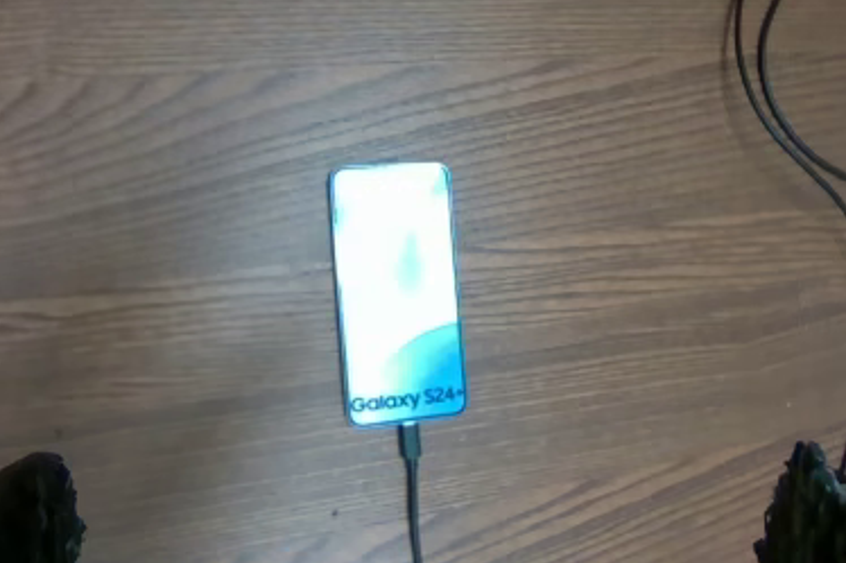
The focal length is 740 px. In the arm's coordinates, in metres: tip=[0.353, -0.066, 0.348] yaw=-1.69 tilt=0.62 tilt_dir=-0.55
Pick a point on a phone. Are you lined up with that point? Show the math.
Phone: pixel (392, 200)
Going straight down, the gripper lands at: (259, 350)
Gap right in the image ≈ 0.077 m
Gap up in the image ≈ 0.093 m
Image right, in the arm's axes = (cos(yaw), sin(yaw)) = (cos(-1.69), sin(-1.69)) = (-0.119, -0.993)
Image up, in the arm's axes = (-sin(yaw), cos(yaw)) = (0.993, -0.119)
Move = gap right × image right + gap up × image up = 0.077 × (-0.119, -0.993) + 0.093 × (0.993, -0.119) = (0.083, -0.088) m
Target = tip + move = (0.353, -0.066) + (0.083, -0.088) = (0.436, -0.154) m
Distance to move = √(0.083² + (-0.088)²) = 0.121 m
Lined up (within 0.02 m)? 0.121 ≥ 0.02, so no
